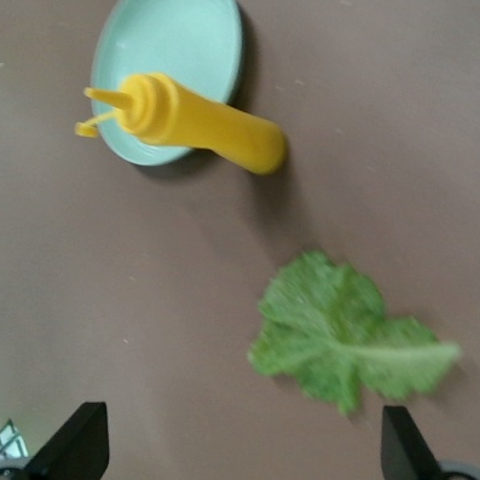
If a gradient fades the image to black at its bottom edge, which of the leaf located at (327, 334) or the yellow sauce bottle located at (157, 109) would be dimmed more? The leaf
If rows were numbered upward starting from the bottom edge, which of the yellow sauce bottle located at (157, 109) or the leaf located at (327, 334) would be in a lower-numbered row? The leaf
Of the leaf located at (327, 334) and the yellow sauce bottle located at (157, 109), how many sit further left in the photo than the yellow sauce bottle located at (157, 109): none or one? None
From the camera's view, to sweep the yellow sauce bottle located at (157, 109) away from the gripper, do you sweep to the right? No
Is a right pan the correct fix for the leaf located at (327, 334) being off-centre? Yes
